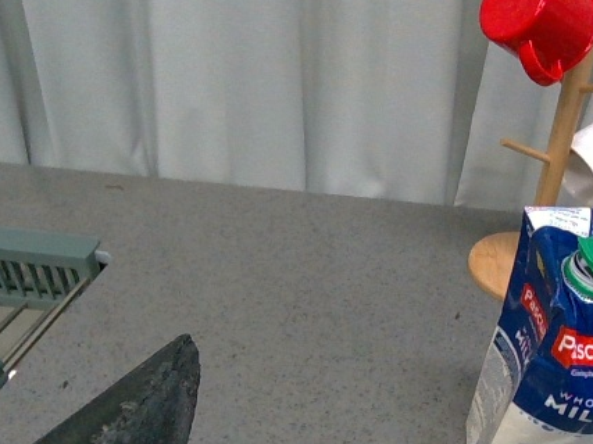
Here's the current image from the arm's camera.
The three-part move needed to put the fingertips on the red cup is 11 centimetres to the right, 2 centimetres up and 35 centimetres forward.
